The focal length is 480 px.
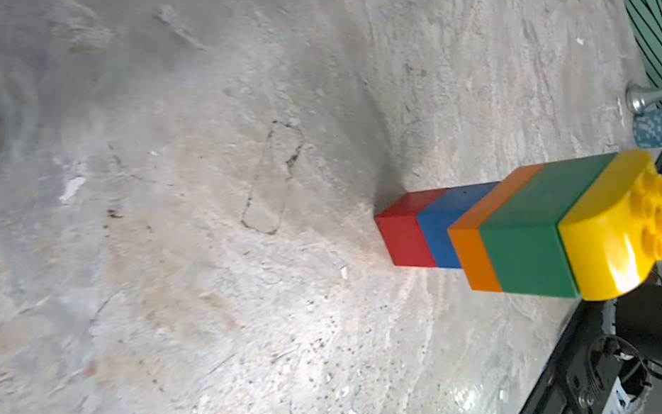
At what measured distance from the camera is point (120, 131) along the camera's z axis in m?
0.228

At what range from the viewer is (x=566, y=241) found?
167 mm

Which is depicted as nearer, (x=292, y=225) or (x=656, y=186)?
(x=656, y=186)

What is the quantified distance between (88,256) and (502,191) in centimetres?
17.8

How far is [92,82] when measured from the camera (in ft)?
0.733

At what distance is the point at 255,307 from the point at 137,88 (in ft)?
0.355

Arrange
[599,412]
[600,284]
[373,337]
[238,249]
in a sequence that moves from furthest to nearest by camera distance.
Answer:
1. [599,412]
2. [373,337]
3. [238,249]
4. [600,284]

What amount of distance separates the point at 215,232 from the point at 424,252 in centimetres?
10.8

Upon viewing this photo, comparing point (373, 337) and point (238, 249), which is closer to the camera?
point (238, 249)

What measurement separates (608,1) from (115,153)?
19.61 inches

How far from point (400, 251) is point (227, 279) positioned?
0.097 m

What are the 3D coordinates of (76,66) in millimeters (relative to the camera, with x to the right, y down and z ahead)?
(-99, -54, 221)

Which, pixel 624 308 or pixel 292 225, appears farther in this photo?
pixel 624 308

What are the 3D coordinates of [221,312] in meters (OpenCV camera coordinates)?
(-0.048, 0.046, 0.245)

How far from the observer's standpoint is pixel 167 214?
23.6 cm

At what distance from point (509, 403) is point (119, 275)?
0.276m

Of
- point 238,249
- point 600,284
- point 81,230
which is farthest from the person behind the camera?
point 238,249

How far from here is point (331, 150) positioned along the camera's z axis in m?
0.278

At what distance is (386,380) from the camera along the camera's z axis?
0.290 m

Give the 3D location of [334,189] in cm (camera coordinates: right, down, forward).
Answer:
(0.4, -0.9, 27.8)

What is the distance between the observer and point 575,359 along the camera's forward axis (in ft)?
1.224

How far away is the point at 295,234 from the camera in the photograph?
266 mm

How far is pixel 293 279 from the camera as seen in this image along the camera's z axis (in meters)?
0.264
